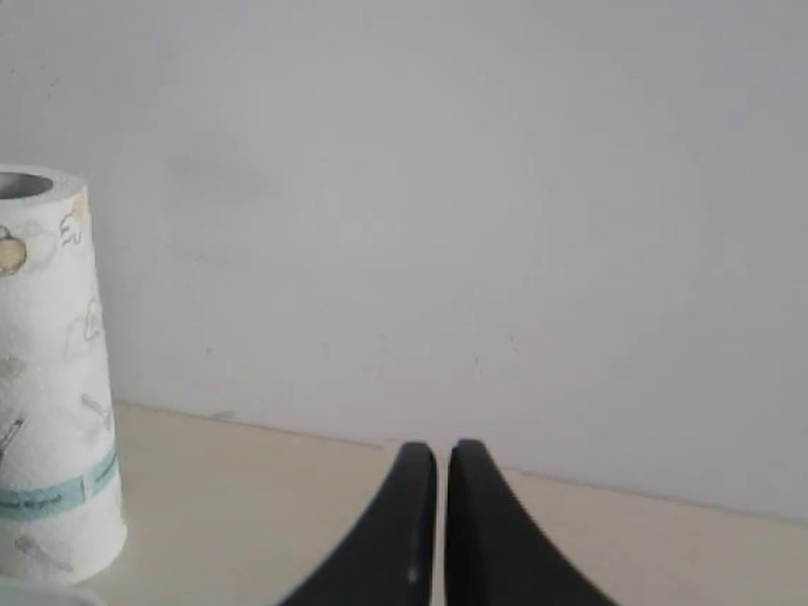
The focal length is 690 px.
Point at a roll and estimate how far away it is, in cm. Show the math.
Position in the image: (61, 490)
Edges: (63, 174), (63, 581)
Apparent size = 581 - 174 = 407 px
Actual size ~ 25.6 cm
Depth = focal length * actual size / apparent size = 690 * 25.6 / 407 = 43.4 cm
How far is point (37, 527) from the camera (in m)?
0.423
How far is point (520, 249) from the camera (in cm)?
54.0
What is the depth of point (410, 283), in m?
0.564
